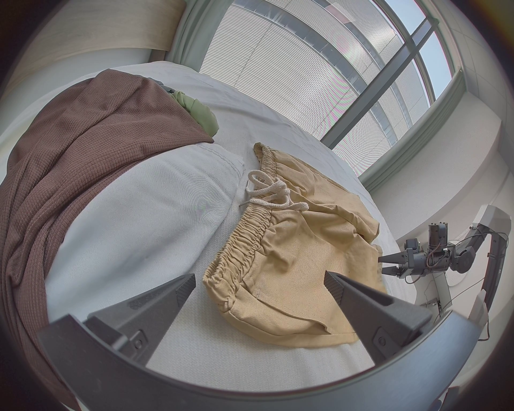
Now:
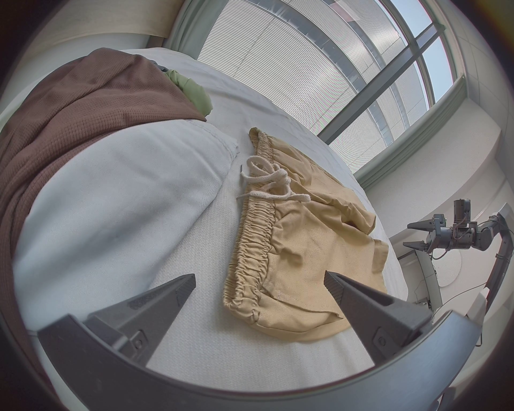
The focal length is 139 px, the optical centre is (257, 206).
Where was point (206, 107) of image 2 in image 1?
[213, 128]
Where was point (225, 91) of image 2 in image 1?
[229, 105]
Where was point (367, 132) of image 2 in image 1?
[370, 133]
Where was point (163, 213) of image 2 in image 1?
[184, 234]
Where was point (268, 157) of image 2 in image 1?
[271, 171]
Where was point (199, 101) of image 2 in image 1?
[206, 122]
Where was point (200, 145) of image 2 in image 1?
[211, 170]
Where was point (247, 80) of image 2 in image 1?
[249, 90]
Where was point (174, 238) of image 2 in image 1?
[194, 254]
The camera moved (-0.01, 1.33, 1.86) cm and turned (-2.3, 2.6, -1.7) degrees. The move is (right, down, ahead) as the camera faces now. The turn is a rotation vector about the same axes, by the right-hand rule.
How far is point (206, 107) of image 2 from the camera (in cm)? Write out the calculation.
In image 1: (213, 128)
Lens distortion: too large to triangulate
Depth ≈ 18.1 cm
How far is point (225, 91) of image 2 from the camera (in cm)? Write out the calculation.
In image 1: (229, 105)
Lens distortion: too large to triangulate
Depth ≈ 36.9 cm
